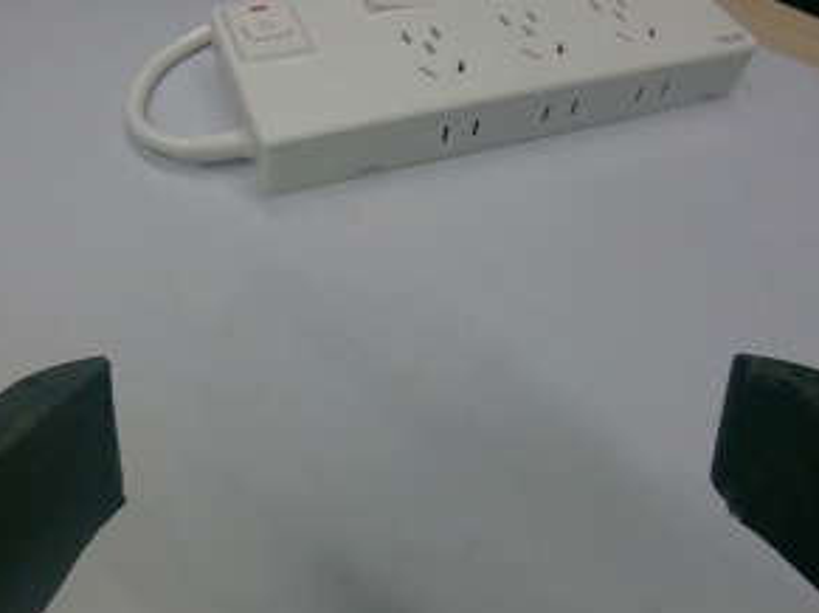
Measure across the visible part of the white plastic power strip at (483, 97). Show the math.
Actual span ≈ 24.9 cm
Endpoints: (130, 97), (719, 97)
Span in the image = 719 - 130 = 589 px
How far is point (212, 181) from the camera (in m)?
0.227
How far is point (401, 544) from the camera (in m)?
0.161
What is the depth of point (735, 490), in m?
0.088
